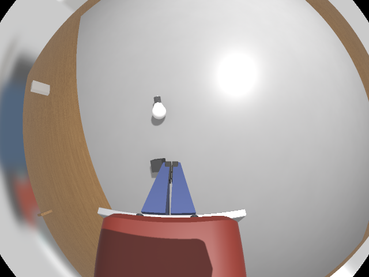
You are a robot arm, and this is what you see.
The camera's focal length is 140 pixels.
- the cube seen at (157, 164) sideways correction: 36 millimetres left
- sideways move to the bulb seen at (158, 108): 30 millimetres left
- TCP approach distance the cube seen at (157, 164): 68 millimetres
